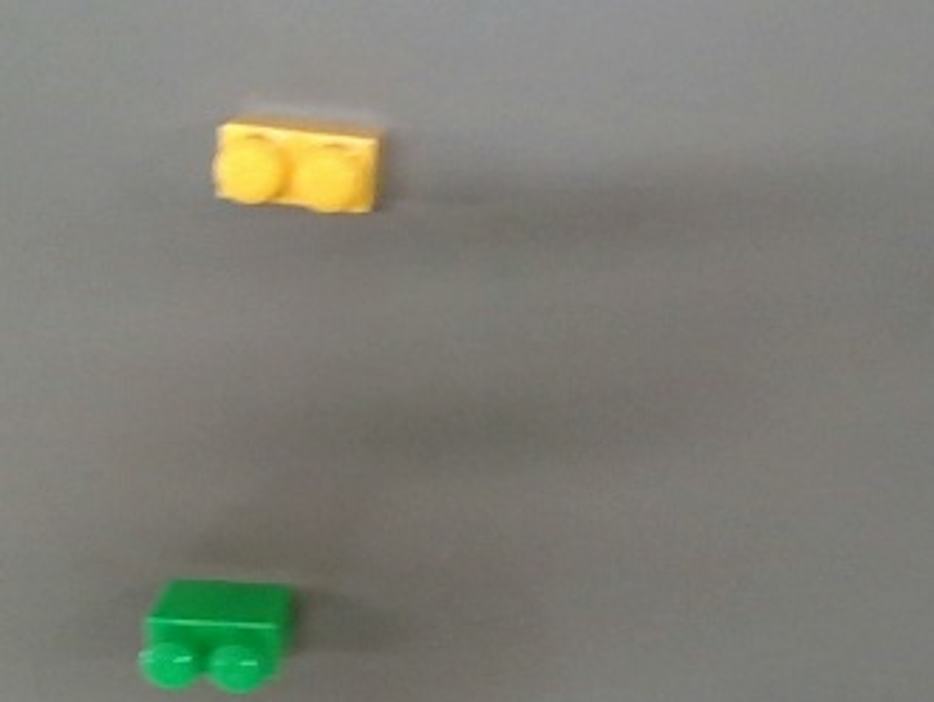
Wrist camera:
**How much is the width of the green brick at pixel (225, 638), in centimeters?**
7 cm.

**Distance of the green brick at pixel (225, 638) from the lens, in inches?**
21 in.

